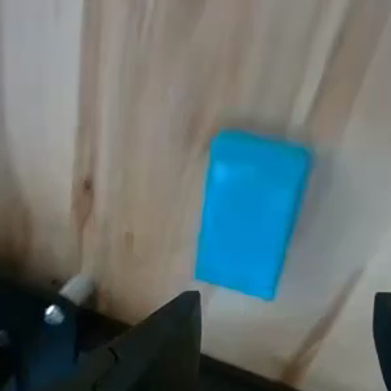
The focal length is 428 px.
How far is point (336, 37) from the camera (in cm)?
14.1
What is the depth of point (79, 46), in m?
0.161
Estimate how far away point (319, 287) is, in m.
0.194
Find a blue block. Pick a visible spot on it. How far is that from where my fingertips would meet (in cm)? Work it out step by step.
Where the fingertips would meet: at (282, 314), depth ≈ 11.0 cm
Blue block: at (252, 215), depth ≈ 16.6 cm
Ahead = object depth - fingertip depth = 16.6 - 11.0 = 5.6 cm
Right of the fingertips ≈ -0.7 cm
Down from the fingertips ≈ -2.9 cm
Total distance = √(ahead² + right² + down²) = √(5.6² + (-0.7)² + (-2.9)²) = 6.3 cm
